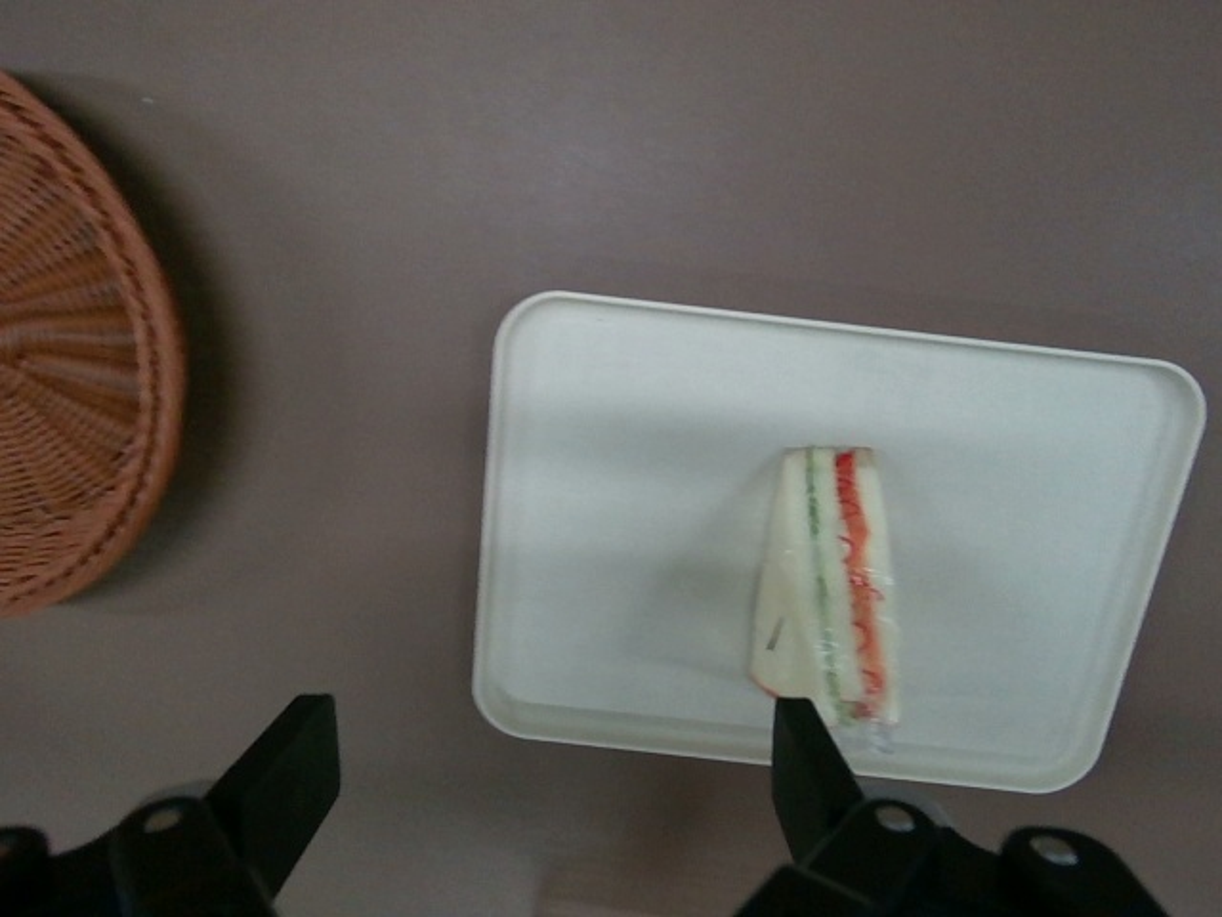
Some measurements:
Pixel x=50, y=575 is 5.7 centimeters above the work surface.
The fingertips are 25.8 centimeters off the work surface.
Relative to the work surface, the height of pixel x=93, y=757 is 0.0 centimeters.
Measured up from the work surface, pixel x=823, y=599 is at 6.7 centimeters.
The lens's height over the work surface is 40.2 centimeters.
